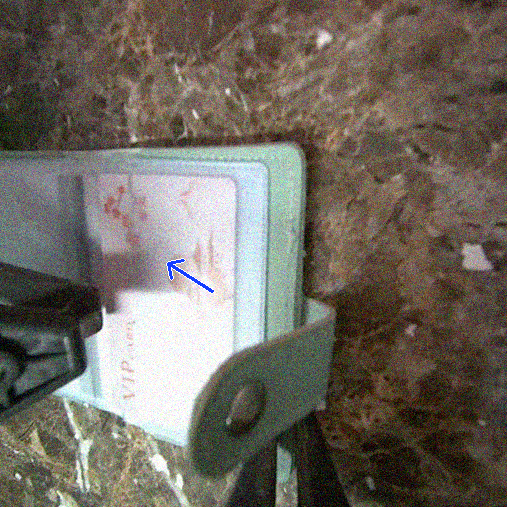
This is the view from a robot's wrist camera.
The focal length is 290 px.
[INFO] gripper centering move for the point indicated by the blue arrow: left 3.8 centimetres and up 4.5 centimetres
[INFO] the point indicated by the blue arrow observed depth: 9.5 centimetres
